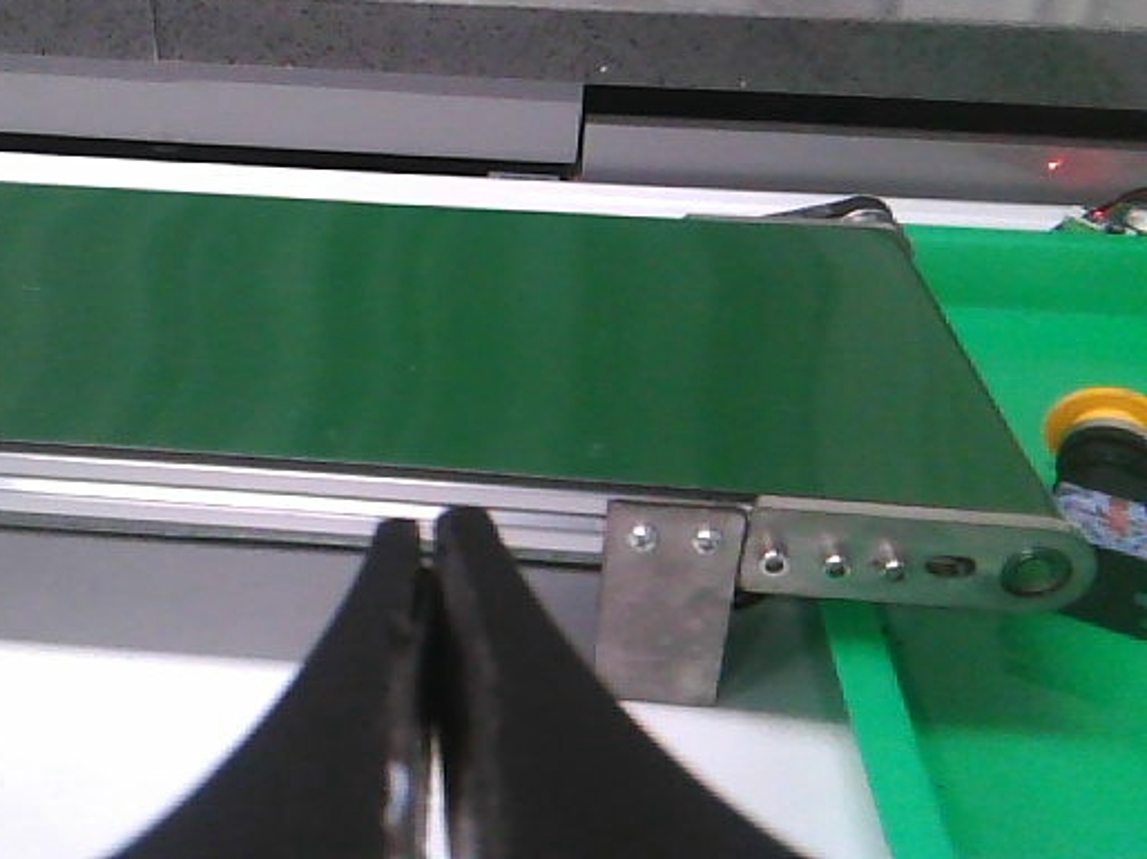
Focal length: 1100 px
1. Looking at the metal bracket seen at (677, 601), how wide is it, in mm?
33 mm
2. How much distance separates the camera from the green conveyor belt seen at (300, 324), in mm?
338 mm
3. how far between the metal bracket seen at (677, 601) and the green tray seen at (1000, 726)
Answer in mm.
97 mm
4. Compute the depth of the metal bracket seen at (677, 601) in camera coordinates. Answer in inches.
11.3 in
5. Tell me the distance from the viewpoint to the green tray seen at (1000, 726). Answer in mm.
298 mm
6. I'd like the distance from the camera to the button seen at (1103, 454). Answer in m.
0.352 m
